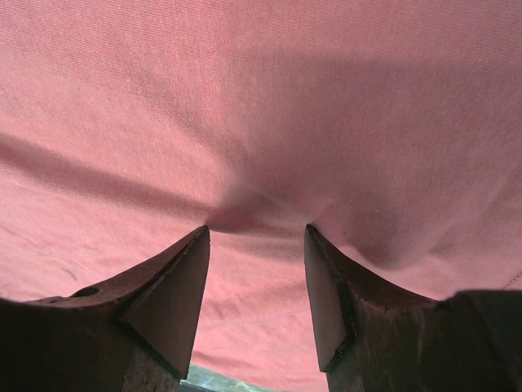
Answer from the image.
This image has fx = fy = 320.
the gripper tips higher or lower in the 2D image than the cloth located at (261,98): lower
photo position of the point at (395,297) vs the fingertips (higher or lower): lower
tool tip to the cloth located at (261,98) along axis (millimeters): 13
